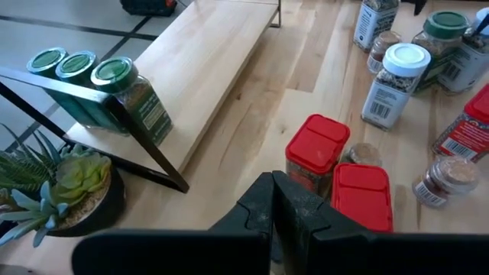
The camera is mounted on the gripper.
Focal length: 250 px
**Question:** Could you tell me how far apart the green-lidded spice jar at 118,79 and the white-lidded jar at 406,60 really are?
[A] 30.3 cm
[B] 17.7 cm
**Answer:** A

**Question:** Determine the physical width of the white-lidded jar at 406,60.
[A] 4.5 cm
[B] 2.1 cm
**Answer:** A

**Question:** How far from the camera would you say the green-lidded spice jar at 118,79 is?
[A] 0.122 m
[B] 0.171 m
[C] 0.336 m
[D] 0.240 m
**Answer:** D

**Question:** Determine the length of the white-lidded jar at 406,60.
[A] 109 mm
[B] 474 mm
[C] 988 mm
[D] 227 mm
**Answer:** A

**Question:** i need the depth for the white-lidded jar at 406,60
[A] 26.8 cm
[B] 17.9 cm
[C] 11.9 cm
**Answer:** A

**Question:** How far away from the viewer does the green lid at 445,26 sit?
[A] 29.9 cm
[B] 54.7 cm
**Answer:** A

